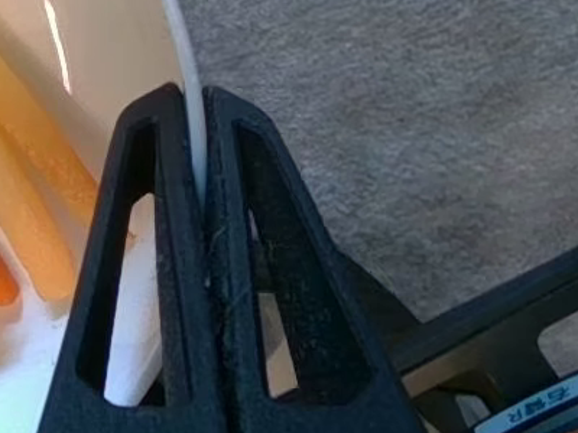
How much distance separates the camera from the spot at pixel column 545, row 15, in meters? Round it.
0.76 meters
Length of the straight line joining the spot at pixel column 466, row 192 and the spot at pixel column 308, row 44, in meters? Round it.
0.18 meters
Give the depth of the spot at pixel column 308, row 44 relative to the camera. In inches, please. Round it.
30 inches
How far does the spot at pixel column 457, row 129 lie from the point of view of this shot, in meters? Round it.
0.80 meters
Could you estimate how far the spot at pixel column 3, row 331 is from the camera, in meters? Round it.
0.16 meters
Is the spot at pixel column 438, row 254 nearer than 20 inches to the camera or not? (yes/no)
no
